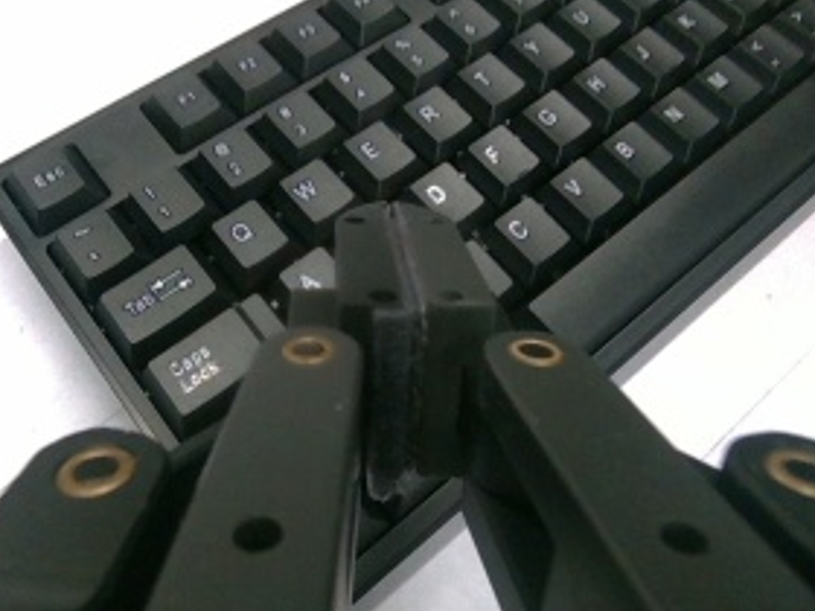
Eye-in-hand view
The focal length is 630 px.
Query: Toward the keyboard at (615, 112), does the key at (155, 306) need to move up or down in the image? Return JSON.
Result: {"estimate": "up"}
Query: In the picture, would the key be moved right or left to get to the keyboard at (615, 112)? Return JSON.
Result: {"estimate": "right"}
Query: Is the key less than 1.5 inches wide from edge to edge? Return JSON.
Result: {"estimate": true}
